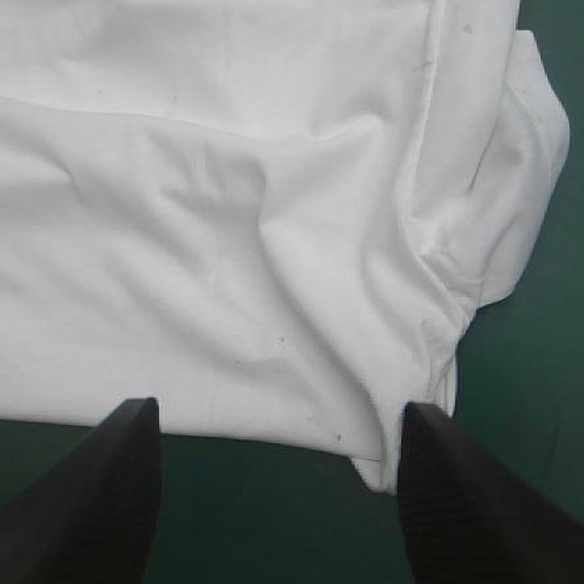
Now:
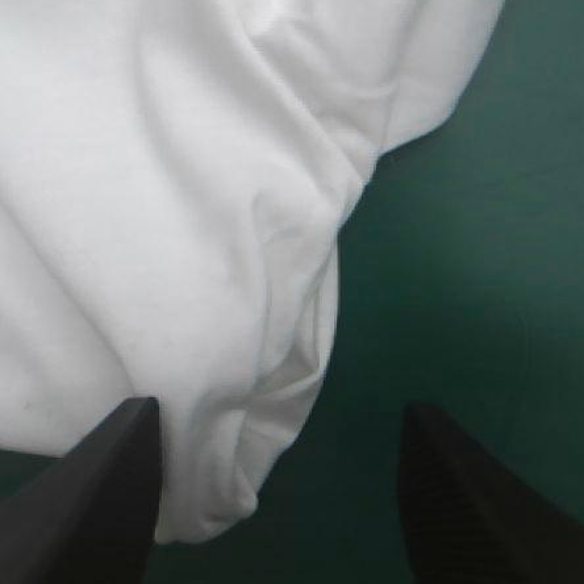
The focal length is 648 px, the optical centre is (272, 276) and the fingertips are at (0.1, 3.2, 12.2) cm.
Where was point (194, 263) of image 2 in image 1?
[396, 350]
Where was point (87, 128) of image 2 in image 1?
[339, 290]
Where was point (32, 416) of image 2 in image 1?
[310, 424]
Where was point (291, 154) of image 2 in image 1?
[437, 305]
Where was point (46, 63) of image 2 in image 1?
[321, 262]
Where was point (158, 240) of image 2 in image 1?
[373, 339]
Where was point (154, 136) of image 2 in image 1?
[370, 294]
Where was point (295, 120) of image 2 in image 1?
[436, 289]
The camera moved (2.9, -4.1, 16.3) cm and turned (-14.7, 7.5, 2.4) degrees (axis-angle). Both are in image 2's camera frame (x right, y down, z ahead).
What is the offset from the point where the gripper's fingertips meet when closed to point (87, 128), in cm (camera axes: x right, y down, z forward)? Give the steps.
In image 1: (339, 290)
Lens distortion: small
With the camera's turn undone = (339, 290) rotated by (14.7, -7.5, -2.4) degrees = (251, 120)
Parallax in x = 251 - 87 = 164 px
Pixels from centre = 251 - 272 = -21 px
Depth = (focal length * move right - pixels from centre * move ahead) / parallax = (648 * 2.9 - (-21) * 16.3) / 164 = (1879.2 - (-342.3)) / 164 = 2221.5 / 164 = 13.5 cm
Right of the camera = (x - centre x) * depth / focal length = (87 - 272) * 13.5 / 648 = -3.9 cm
Down from the camera = (y - centre y) * depth / focal length = (128 - 276) * 13.5 / 648 = -3.1 cm
From the fingertips = (right, down, depth) - fingertips = (-3.9, -3.1, 13.5) - (0.1, 3.2, 12.2) = (-4.0, -6.3, 1.3) cm
Between the fingers? no
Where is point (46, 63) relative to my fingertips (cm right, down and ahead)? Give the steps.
In image 1: (321, 262)
Lens distortion: small
With the camera's turn undone = (321, 262) rotated by (14.7, -7.5, -2.4) degrees = (232, 91)
Parallax in x = 232 - 46 = 186 px
Pixels from centre = 232 - 272 = -40 px
Depth = (focal length * move right - pixels from centre * move ahead) / parallax = (648 * 2.9 - (-40) * 16.3) / 186 = (1879.2 - (-652)) / 186 = 2531.2 / 186 = 13.6 cm
Right of the camera = (x - centre x) * depth / focal length = (46 - 272) * 13.6 / 648 = -4.7 cm
Down from the camera = (y - centre y) * depth / focal length = (63 - 276) * 13.6 / 648 = -4.5 cm
From the fingertips = (right, down, depth) - fingertips = (-4.7, -4.5, 13.6) - (0.1, 3.2, 12.2) = (-4.8, -7.7, 1.4) cm
Between the fingers? no
